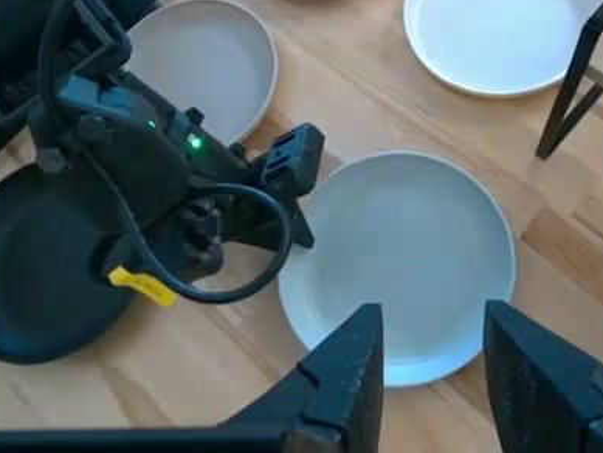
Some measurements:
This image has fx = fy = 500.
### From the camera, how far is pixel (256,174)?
Approximately 371 mm

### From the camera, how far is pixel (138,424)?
Approximately 466 mm

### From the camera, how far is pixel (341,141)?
Approximately 484 mm

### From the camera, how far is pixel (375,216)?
Approximately 452 mm

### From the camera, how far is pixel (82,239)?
Approximately 528 mm

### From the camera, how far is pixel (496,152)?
Approximately 435 mm

